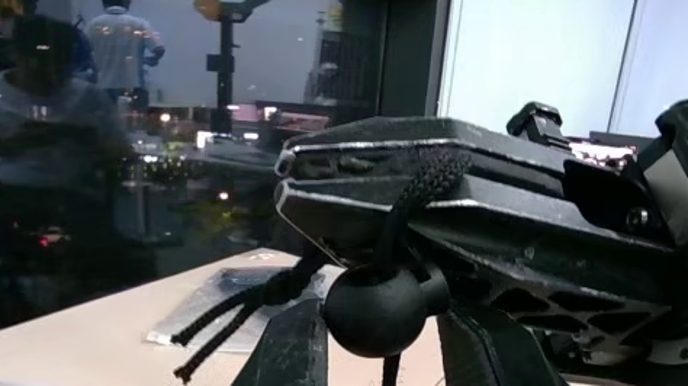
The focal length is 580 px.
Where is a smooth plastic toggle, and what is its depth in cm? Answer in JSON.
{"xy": [379, 309], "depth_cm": 9.0}
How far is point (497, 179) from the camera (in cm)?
9.8
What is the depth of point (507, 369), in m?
0.072
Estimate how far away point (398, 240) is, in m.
0.093
